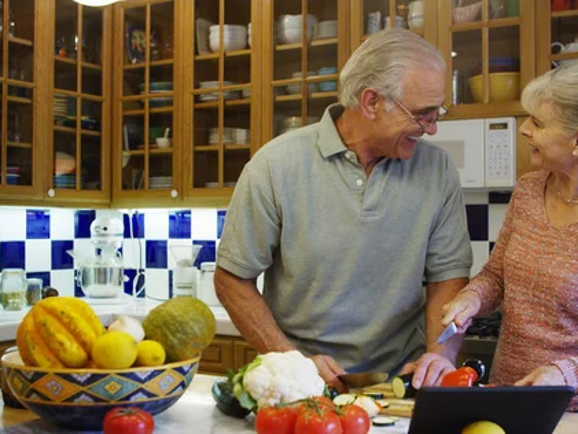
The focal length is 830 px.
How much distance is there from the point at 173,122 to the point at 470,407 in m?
2.94

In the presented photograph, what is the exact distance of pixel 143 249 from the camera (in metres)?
4.41

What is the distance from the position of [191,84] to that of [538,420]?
292 centimetres

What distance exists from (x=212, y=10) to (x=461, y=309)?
2.56 m

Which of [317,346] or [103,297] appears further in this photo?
[103,297]

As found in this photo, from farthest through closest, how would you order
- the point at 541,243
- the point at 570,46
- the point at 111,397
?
the point at 570,46 > the point at 541,243 > the point at 111,397

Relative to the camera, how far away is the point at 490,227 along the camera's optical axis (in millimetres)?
3546

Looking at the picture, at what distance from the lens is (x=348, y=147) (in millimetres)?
1990

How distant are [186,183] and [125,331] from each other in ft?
8.35

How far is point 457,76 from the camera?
10.8 feet

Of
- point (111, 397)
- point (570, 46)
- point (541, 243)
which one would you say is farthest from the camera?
point (570, 46)

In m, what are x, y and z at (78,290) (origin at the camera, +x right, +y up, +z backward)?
(-1.09, -0.38, -4.37)

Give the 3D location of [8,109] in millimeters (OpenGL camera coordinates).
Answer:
(-1198, 462, -3635)

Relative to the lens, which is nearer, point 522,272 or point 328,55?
point 522,272

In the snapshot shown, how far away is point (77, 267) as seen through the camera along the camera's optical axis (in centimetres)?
427

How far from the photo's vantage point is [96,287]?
13.2 ft

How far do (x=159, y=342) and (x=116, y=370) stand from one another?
3.9 inches

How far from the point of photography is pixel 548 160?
174 cm

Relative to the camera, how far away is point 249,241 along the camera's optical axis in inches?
76.8

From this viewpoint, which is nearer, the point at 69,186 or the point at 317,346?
the point at 317,346

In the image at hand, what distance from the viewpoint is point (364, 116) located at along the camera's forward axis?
194cm

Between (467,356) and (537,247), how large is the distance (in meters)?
1.32

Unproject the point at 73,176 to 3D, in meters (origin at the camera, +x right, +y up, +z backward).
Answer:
(-1.00, 0.19, -3.94)
